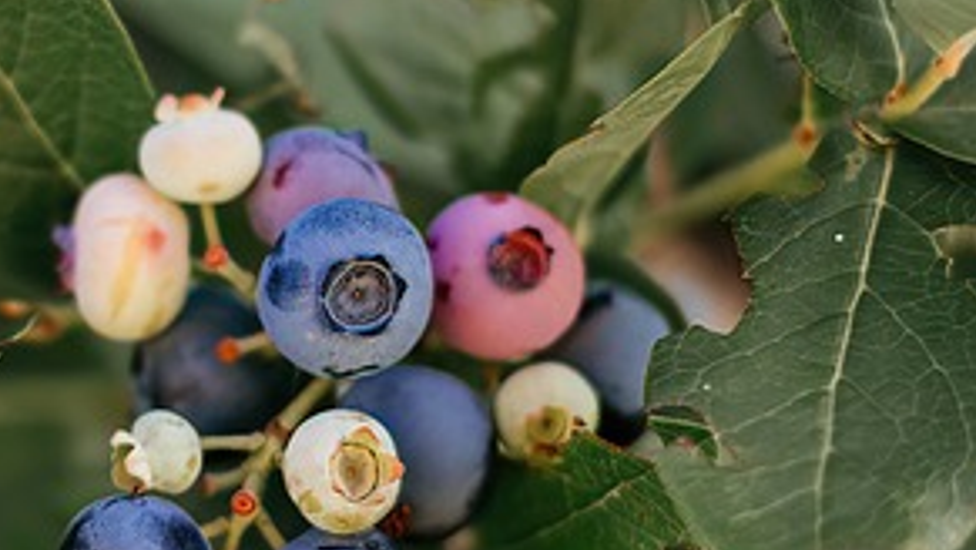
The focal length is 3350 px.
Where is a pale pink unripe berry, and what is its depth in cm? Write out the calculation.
Location: (504, 276)
Edge pixels: (477, 196), (528, 353)
Size in pixels = sqrt((528 - 477)^2 + (353 - 196)^2) = 165 px
Physical size ≈ 1.2 cm
Distance from the camera = focal length * physical size / size in pixels = 3350 * 1.2 / 165 = 24.4 cm
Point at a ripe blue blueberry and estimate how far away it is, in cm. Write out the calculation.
Location: (347, 290)
Edge pixels: (283, 353), (410, 223)
Size in pixels = sqrt((410 - 283)^2 + (353 - 223)^2) = 182 px
Physical size ≈ 1.3 cm
Distance from the camera = focal length * physical size / size in pixels = 3350 * 1.3 / 182 = 23.9 cm
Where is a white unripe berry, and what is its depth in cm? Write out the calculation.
Location: (129, 256)
Edge pixels: (122, 172), (135, 337)
Size in pixels = sqrt((135 - 122)^2 + (337 - 172)^2) = 166 px
Physical size ≈ 1.2 cm
Distance from the camera = focal length * physical size / size in pixels = 3350 * 1.2 / 166 = 24.2 cm
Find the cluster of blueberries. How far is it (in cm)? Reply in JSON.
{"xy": [347, 397], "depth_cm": 24.8}
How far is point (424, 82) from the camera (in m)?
0.280
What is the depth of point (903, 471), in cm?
22.6
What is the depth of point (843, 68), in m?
0.242
